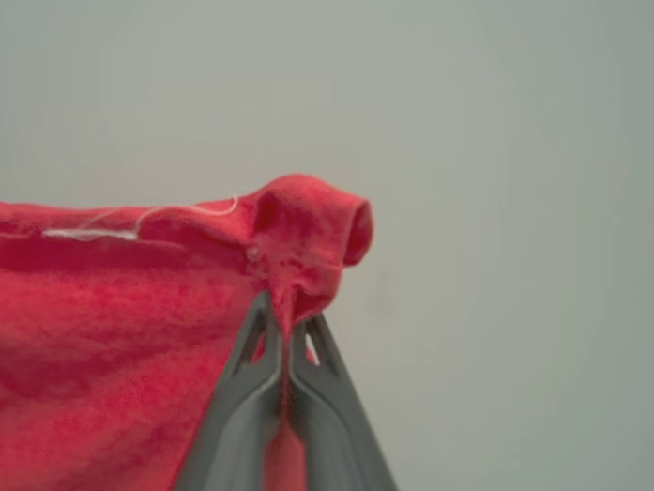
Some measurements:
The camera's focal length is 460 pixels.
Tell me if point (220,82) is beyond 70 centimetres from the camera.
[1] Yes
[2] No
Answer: [2]
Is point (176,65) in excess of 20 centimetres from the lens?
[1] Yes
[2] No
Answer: [1]
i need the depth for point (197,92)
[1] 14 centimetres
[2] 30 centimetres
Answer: [2]
